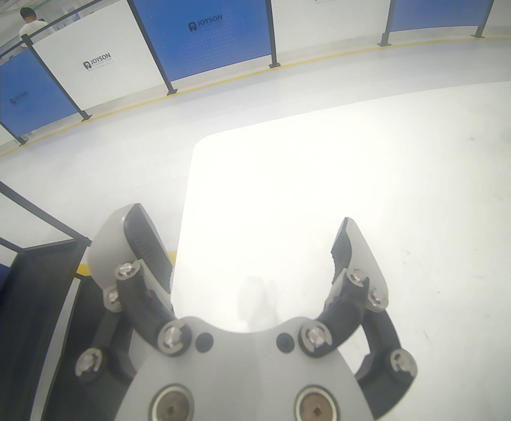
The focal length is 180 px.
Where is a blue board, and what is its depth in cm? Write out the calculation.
Location: (194, 37)
Endpoints: (150, 40), (269, 40)
Apparent size = 269 - 150 = 119 px
Real size ≈ 128.5 cm
Depth = focal length × real size / apparent size = 180 × 128.5 / 119 = 194.4 cm
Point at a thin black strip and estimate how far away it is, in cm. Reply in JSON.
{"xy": [144, 35], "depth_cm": 191.5}
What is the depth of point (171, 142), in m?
1.789
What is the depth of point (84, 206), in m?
1.501
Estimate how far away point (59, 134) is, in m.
2.529
